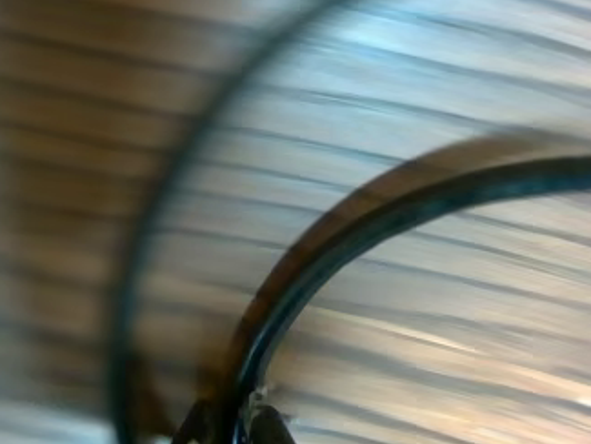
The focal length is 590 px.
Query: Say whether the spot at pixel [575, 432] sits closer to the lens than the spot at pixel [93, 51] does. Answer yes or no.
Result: no
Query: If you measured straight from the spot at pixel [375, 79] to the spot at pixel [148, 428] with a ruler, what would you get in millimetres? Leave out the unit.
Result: 65
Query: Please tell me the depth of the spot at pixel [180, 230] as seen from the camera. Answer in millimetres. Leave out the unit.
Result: 86
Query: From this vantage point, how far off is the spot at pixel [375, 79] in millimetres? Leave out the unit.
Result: 85
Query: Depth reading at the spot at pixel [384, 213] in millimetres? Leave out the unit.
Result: 92
